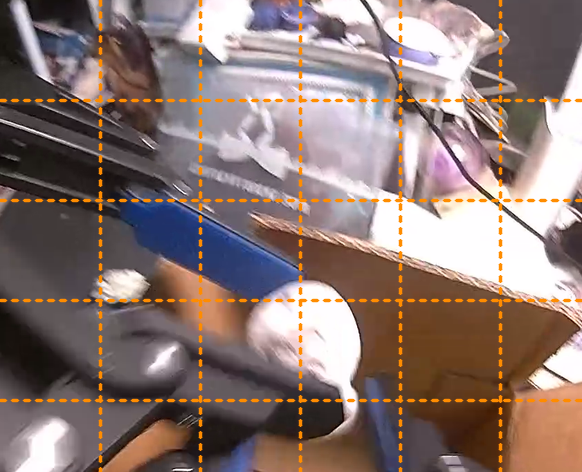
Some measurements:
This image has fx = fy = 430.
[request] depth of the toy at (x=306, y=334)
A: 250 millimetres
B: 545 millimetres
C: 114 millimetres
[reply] C
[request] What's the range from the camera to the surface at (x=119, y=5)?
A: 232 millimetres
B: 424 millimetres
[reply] B
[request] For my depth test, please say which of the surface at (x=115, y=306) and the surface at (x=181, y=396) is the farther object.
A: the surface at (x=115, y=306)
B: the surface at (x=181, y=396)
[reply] A
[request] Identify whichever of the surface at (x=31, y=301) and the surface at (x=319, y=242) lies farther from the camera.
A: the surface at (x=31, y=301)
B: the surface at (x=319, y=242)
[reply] B
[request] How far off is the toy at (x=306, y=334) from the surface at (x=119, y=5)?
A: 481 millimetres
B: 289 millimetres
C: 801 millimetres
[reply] A
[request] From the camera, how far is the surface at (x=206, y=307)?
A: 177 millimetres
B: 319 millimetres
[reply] A
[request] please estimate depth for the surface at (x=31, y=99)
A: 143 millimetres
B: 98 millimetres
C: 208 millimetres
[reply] B
